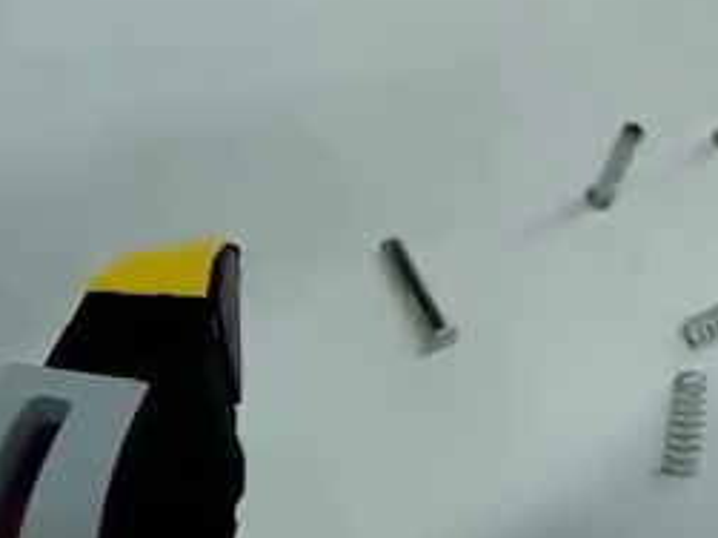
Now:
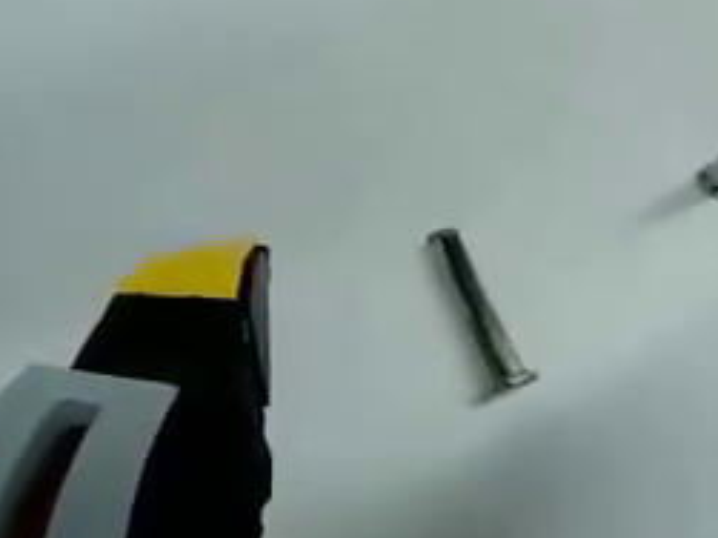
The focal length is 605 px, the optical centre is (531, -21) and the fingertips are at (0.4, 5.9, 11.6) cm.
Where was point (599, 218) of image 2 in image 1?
[510, 225]
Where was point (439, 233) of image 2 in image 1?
[388, 241]
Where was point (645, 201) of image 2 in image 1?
[552, 207]
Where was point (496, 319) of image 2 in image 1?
[430, 294]
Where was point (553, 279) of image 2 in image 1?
[481, 268]
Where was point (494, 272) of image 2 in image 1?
[429, 265]
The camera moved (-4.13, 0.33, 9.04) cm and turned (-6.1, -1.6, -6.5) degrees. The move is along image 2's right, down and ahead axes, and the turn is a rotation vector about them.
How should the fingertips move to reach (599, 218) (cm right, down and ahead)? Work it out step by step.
In image 1: (510, 225)
Lens distortion: too large to triangulate
Estimated depth ≈ 21.6 cm
Right of the camera ≈ 2.6 cm
Down from the camera ≈ 9.1 cm
From the fingertips = (right, down, depth) − fingertips = (2.6, 9.1, 21.6) − (0.4, 5.9, 11.6) = (2.2, 3.2, 10.0) cm
Between the fingers? no
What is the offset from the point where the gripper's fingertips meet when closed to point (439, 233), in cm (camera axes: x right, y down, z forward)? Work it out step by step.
In image 1: (388, 241)
Lens distortion: too large to triangulate
Estimated depth ≈ 18.5 cm
Right of the camera ≈ -3.0 cm
Down from the camera ≈ 8.3 cm
From the fingertips = (right, down, depth) − fingertips = (-3.0, 8.3, 18.5) − (0.4, 5.9, 11.6) = (-3.4, 2.4, 6.9) cm
Between the fingers? no
